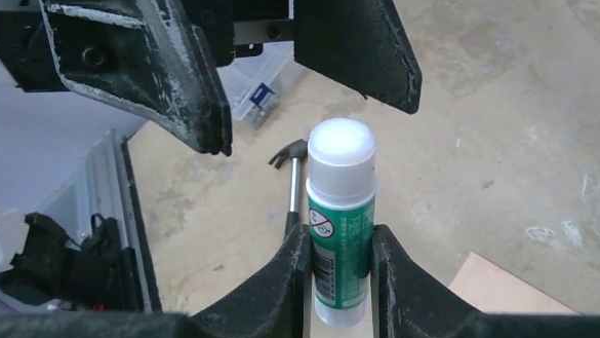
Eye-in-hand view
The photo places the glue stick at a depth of 11.2 centimeters.
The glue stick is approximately 1.8 centimeters in width.
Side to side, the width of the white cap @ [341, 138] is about 1.6 centimeters.
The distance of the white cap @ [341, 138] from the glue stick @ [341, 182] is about 1.1 centimeters.
